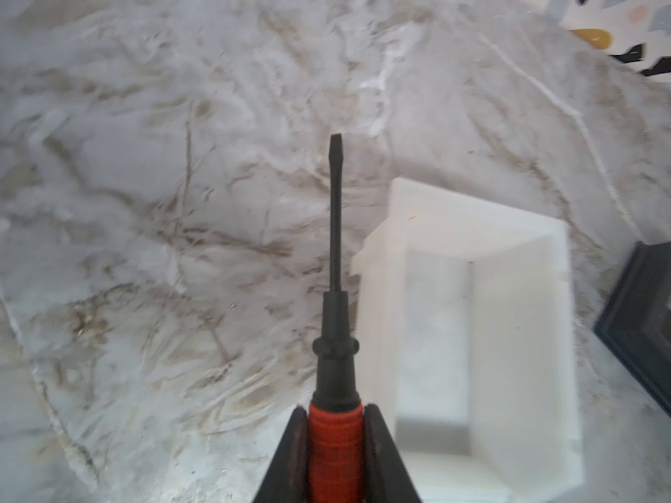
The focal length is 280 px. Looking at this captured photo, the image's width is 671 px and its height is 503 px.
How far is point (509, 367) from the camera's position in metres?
0.192

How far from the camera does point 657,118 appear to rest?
14.05 inches

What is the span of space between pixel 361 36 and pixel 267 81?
108 mm

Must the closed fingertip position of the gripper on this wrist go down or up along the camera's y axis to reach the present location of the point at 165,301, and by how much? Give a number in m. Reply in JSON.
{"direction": "up", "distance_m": 0.020}

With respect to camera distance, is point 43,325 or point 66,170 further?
point 66,170

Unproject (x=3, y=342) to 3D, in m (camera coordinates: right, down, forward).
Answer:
(-0.197, 0.050, 0.166)

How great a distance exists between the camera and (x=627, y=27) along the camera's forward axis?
1.190ft

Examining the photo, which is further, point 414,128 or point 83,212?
point 414,128

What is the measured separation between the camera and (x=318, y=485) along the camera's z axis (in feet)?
0.205

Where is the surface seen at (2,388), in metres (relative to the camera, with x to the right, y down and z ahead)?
(-0.193, 0.075, 0.162)

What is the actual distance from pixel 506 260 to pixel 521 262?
0.014 m

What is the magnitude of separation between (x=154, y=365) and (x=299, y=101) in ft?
0.715

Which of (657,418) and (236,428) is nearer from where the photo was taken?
(236,428)

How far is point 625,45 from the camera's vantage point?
14.89 inches

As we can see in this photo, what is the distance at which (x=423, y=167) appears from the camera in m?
0.261

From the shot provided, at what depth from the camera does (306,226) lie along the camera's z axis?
223mm

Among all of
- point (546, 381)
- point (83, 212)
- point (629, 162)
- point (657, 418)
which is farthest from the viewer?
point (629, 162)

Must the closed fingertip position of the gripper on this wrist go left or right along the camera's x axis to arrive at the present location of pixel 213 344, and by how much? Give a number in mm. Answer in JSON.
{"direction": "left", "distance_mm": 83}

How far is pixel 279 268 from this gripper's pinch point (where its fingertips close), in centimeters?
13.1

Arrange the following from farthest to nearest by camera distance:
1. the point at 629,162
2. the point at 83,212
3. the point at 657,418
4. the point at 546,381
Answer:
1. the point at 629,162
2. the point at 657,418
3. the point at 83,212
4. the point at 546,381

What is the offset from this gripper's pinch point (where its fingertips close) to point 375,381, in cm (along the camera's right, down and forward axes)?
(2.0, 0.8, 4.5)

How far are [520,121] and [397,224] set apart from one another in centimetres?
24.9

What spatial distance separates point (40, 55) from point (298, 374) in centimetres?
28.3

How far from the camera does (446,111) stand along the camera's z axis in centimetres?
28.1

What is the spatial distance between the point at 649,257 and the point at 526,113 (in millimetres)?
184

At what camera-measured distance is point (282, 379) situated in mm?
197

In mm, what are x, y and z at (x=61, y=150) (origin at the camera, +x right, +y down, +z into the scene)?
(-189, -65, 194)
